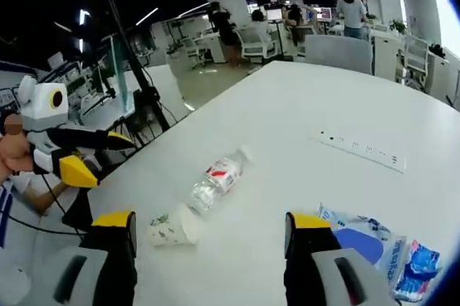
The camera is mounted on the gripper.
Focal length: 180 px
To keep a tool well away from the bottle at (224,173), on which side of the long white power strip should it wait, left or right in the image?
Right.
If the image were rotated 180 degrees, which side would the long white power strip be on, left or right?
Left.
